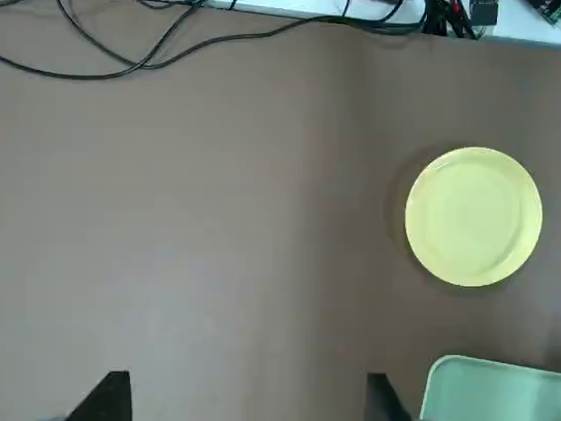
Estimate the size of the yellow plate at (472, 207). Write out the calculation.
True size: about 18.4 cm
Edges: (473, 148), (473, 285)
Size in pixels = 285 - 148 = 137 px
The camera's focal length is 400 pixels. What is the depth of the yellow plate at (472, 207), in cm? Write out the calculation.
Depth = focal length * true size / size in pixels = 400 * 18.4 / 137 = 53.7 cm
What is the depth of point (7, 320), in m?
0.544
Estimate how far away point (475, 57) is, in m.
0.542
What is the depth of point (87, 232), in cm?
54.2
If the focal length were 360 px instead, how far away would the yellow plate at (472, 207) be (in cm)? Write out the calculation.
Depth = focal length * true size / size in pixels = 360 * 18.4 / 137 = 48.4 cm
